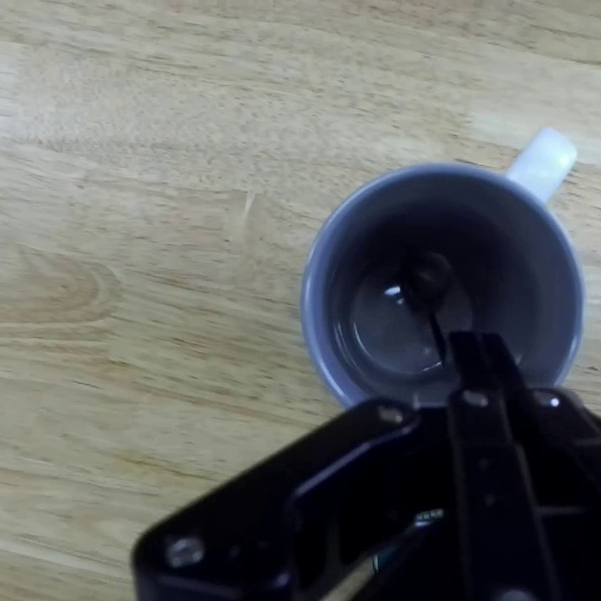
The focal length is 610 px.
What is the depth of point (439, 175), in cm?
18.2
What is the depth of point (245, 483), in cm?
10.0
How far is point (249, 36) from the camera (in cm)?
31.3
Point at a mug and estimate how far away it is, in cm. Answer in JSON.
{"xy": [441, 257], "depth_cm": 29.0}
